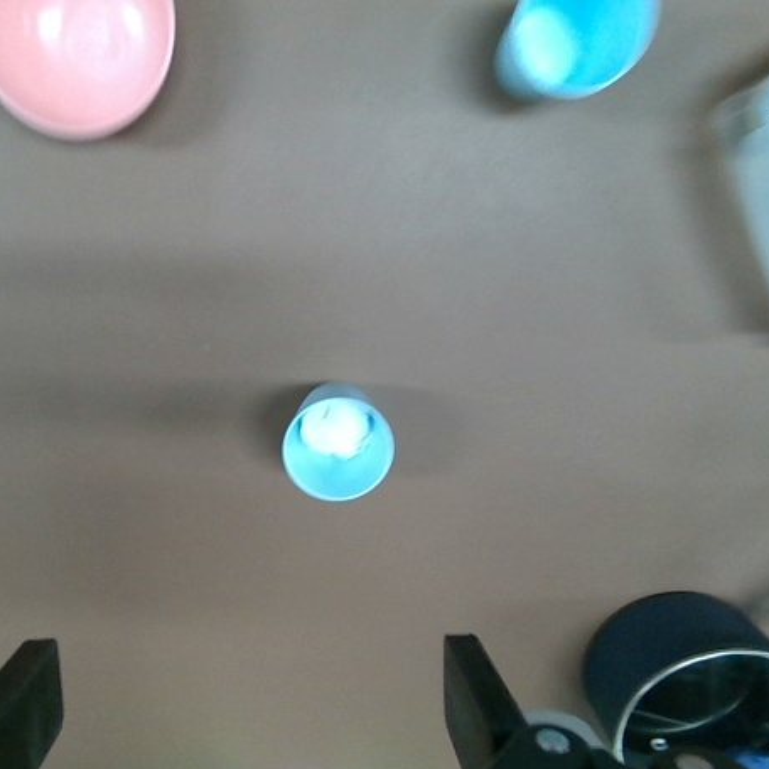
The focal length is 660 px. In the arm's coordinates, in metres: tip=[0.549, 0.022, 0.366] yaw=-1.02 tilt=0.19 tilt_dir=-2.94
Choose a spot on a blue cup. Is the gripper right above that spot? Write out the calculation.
Blue cup: pixel (339, 439)
Spot straight below the gripper: (308, 347)
Error right in the picture ≈ 0.024 m
Error up in the picture ≈ -0.069 m
Picture right, in the arm's axes = (cos(yaw), sin(yaw)) = (cos(-1.02), sin(-1.02)) = (0.523, -0.852)
Picture up, in the arm's axes = (-sin(yaw), cos(yaw)) = (0.852, 0.523)
Move = error right * picture right + error up * picture up = 0.024 * (0.523, -0.852) + (-0.069) * (0.852, 0.523) = (-0.046, -0.057) m
New position = tip + move = (0.549, 0.022) + (-0.046, -0.057) = (0.503, -0.035) m
Length of the move = sqrt((-0.046)^2 + (-0.057)^2) = 0.073 m
Lined up (within 0.02 m)? 0.073 >= 0.02, so no
